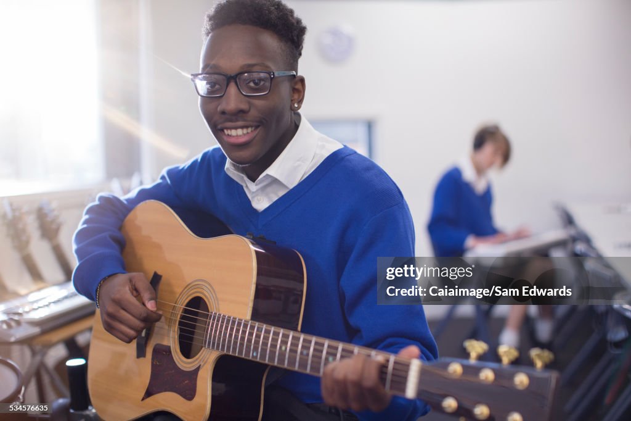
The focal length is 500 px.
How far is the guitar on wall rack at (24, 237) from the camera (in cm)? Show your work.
Endpoints: (8, 200), (34, 282)
Physical size ≈ 29.2 cm
Apparent size = sqrt((34 - 8)^2 + (282 - 200)^2) = 86 px
Distance from the camera = focal length * physical size / apparent size = 500 * 29.2 / 86 = 169.8 cm
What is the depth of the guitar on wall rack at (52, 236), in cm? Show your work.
Endpoints: (47, 202), (66, 280)
Physical size ≈ 28.9 cm
Apparent size = sqrt((66 - 47)^2 + (280 - 202)^2) = 80 px
Distance from the camera = focal length * physical size / apparent size = 500 * 28.9 / 80 = 180.6 cm
